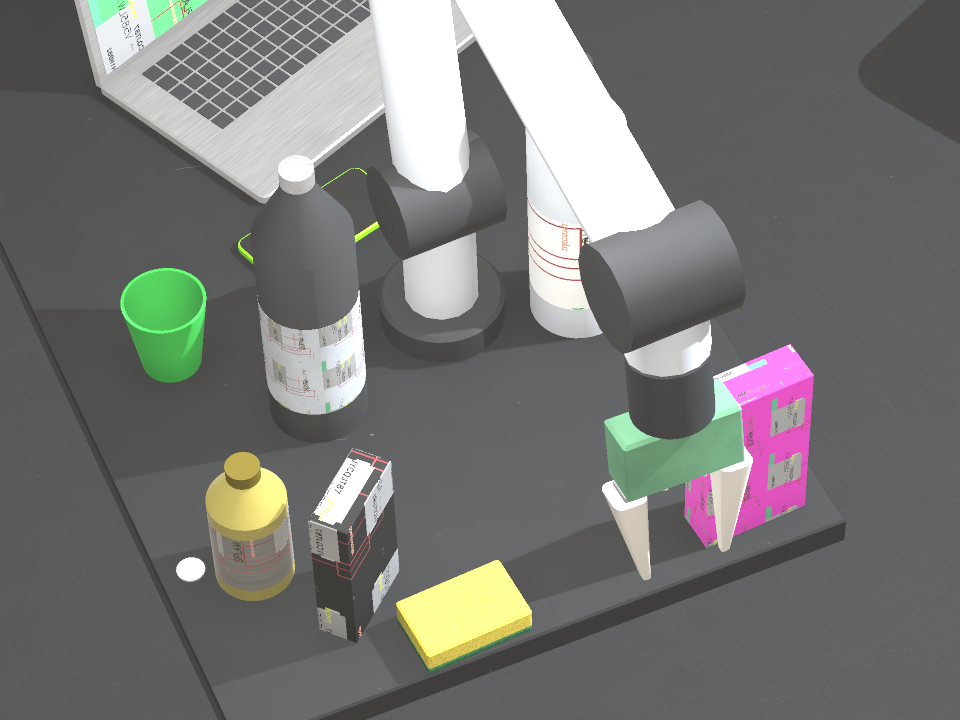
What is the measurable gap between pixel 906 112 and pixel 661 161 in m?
0.33

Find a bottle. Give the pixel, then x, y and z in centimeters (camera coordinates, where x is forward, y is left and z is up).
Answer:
(309, 308), at (303.7, 14.5, 4.4)

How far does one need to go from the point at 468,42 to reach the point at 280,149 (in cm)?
22.8

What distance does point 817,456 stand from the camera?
14.061 ft

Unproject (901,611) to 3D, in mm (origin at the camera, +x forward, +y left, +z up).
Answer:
(4137, -488, -291)

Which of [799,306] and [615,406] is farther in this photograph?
[799,306]

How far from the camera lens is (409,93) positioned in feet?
9.93

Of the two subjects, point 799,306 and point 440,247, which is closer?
point 440,247

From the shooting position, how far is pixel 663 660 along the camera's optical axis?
4.10m

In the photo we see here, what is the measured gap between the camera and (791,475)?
3072 mm

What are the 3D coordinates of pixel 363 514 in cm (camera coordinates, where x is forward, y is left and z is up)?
(294.2, 9.6, -12.7)

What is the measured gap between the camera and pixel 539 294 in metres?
3.23

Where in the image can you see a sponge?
[464,616]

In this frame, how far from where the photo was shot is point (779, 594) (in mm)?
4157

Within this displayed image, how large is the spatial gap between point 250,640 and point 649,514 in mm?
366

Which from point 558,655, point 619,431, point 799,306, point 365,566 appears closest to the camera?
point 619,431

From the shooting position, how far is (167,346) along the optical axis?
317.5 centimetres

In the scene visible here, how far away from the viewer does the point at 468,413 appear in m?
3.19

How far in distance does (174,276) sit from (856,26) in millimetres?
1763
